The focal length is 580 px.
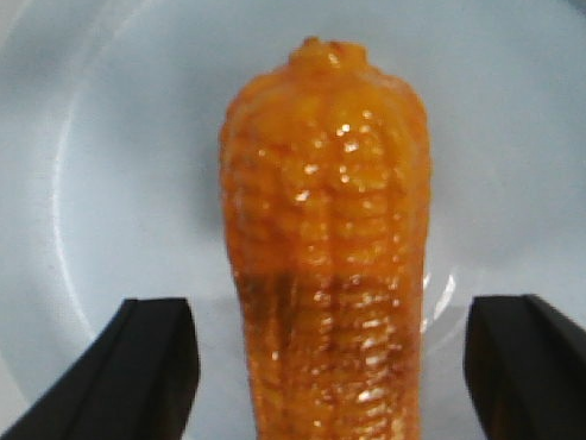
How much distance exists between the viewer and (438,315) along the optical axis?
154 millimetres

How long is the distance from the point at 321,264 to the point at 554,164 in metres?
0.066

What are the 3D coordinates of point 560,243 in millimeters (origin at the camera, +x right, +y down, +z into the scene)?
(66, 6, 142)

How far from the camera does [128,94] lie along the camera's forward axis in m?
0.147

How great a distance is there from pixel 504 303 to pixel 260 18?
3.27 inches

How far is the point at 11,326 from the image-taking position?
0.517ft

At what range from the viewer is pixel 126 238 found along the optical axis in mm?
161

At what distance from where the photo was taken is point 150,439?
0.087 meters

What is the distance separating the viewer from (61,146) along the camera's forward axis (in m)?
0.152

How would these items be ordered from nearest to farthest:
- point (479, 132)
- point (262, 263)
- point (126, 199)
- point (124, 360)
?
point (124, 360)
point (262, 263)
point (479, 132)
point (126, 199)

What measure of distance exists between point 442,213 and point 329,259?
0.154 ft

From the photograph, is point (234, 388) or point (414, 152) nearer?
point (414, 152)

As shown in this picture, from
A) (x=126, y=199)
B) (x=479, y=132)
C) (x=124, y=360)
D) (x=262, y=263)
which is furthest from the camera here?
(x=126, y=199)

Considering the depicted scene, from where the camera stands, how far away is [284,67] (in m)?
0.116

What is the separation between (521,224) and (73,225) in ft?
0.380

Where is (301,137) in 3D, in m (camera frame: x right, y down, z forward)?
(0.001, -0.015, 0.104)

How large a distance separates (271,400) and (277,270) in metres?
0.031

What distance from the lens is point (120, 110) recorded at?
0.489ft

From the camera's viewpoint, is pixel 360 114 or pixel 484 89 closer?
pixel 360 114

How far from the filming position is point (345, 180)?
0.104m

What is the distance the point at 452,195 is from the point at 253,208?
57mm

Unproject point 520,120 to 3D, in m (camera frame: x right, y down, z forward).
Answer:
(0.053, -0.023, 0.134)

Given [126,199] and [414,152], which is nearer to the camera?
[414,152]
